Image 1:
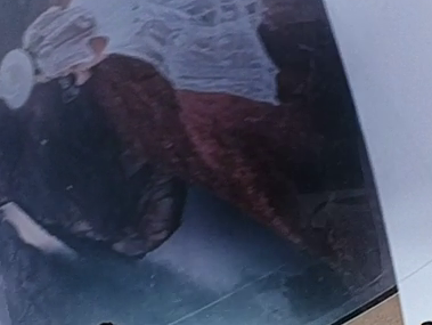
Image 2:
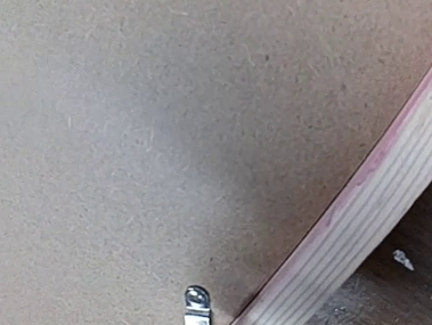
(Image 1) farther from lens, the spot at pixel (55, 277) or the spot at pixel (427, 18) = The spot at pixel (55, 277).
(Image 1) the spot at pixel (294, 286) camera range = 14 cm.
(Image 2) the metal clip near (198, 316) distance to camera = 12 cm.
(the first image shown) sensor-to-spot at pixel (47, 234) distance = 15 cm.
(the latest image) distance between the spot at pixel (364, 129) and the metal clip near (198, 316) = 8 cm.
